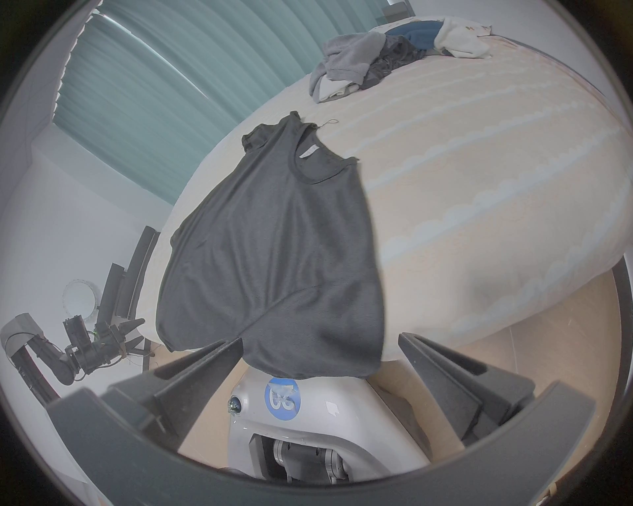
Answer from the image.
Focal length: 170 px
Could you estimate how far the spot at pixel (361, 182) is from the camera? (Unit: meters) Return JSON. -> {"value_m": 0.172}
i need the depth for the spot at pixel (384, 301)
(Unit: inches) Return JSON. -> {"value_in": 4.6}
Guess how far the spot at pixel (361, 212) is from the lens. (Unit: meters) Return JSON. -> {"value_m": 0.154}
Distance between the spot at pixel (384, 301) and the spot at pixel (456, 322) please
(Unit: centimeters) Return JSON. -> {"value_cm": 5.3}
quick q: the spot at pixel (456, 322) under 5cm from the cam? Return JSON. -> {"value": false}
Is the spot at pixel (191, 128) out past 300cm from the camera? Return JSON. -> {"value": false}
